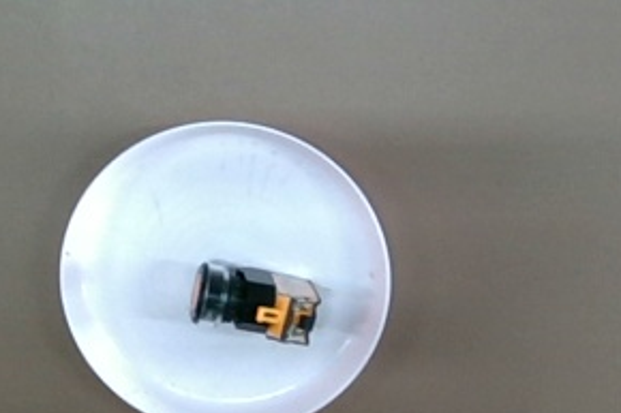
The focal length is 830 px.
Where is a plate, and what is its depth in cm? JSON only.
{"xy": [240, 193], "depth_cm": 46.5}
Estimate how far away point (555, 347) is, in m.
0.504
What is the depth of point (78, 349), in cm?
49.7
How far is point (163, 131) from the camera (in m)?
0.436
